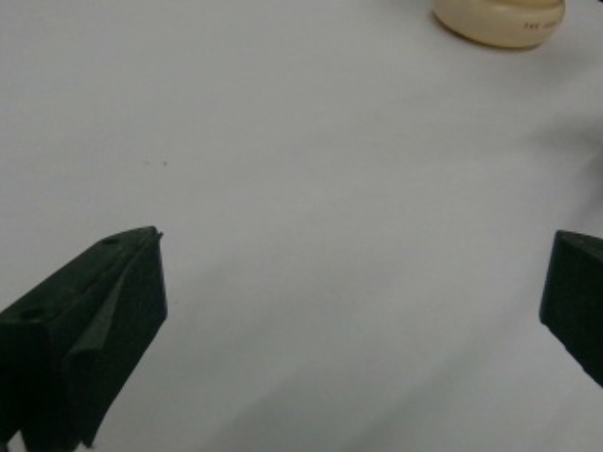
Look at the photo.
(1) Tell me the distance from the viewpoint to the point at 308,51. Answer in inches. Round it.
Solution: about 11 in
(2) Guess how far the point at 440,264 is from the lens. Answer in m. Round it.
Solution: about 0.17 m
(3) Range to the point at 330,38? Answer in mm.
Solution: about 298 mm
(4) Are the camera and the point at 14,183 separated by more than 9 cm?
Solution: yes
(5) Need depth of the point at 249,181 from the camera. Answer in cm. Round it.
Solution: about 19 cm
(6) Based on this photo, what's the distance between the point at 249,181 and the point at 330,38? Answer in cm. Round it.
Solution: about 16 cm
